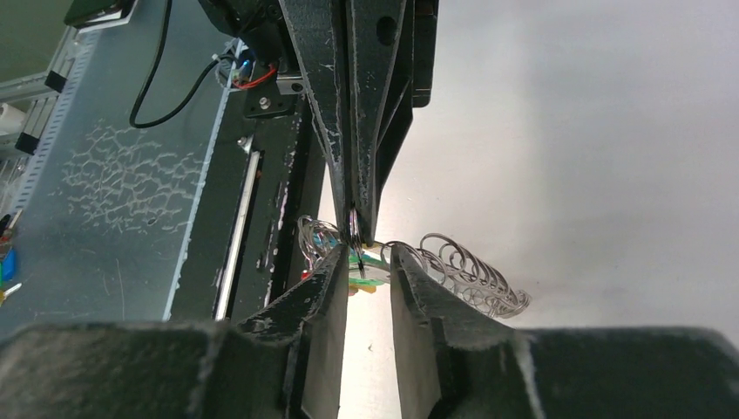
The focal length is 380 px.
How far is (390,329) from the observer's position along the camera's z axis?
317 mm

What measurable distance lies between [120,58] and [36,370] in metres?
0.749

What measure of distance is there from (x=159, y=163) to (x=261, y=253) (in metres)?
0.220

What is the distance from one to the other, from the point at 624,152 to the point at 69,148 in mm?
727

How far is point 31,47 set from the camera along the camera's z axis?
729 mm

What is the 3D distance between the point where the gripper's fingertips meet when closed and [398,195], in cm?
21.3

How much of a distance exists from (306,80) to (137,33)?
2.152 ft

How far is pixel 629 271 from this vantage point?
27.4 cm

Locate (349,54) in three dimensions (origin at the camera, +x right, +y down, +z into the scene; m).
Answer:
(-0.008, -0.056, 0.136)

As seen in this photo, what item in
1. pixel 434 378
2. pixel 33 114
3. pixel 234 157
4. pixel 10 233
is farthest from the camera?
pixel 33 114

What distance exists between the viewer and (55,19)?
74.8 cm

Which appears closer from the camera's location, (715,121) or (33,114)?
(715,121)

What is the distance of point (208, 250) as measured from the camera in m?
0.408

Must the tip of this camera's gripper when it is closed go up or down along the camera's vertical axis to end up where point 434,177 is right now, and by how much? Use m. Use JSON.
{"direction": "up", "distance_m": 0.047}

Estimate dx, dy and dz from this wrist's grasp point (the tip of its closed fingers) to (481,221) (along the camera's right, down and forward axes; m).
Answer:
(0.095, -0.007, 0.174)

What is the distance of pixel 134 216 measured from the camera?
18.44 inches

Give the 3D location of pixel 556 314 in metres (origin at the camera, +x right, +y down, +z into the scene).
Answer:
(0.138, 0.079, 0.280)

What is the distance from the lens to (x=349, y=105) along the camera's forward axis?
142 millimetres

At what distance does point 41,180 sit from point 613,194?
0.752 meters

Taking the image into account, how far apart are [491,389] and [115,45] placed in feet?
2.631

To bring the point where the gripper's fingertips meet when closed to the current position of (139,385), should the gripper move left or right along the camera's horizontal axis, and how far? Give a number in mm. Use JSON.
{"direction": "left", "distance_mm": 17}

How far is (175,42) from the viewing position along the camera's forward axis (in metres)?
0.572

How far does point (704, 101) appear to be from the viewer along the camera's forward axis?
0.970 feet

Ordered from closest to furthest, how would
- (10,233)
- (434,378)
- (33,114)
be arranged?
(434,378), (10,233), (33,114)

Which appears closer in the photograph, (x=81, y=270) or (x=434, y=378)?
(x=434, y=378)

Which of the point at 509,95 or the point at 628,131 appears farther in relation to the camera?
the point at 509,95

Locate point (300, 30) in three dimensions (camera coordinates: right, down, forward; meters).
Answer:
(-0.026, -0.063, 0.132)
